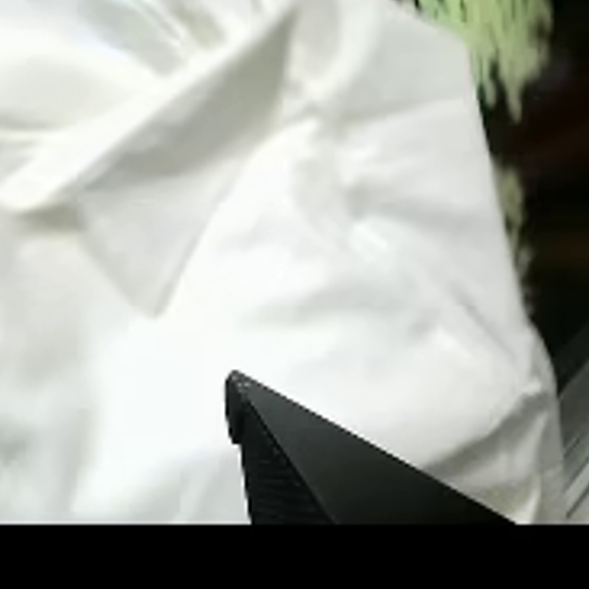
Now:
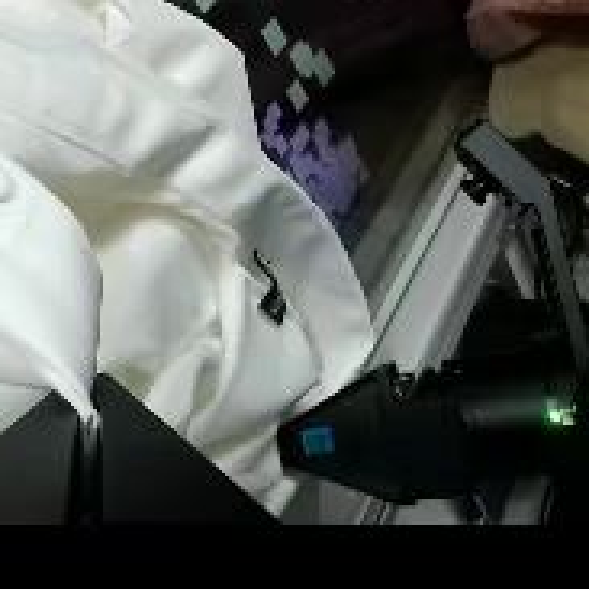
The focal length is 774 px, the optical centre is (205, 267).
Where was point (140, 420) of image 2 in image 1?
on the gripper
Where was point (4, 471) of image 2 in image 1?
on the gripper
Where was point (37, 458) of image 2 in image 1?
on the gripper
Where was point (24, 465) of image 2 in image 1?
on the gripper
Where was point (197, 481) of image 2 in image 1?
on the gripper
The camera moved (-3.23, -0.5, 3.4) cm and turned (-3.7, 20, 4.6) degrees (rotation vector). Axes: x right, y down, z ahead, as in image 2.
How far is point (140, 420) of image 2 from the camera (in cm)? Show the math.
In image 1: it moves with the camera, so can't triangulate
Depth ≈ 13.7 cm
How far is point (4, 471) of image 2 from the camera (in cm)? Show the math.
In image 1: it moves with the camera, so can't triangulate
Depth ≈ 11.3 cm
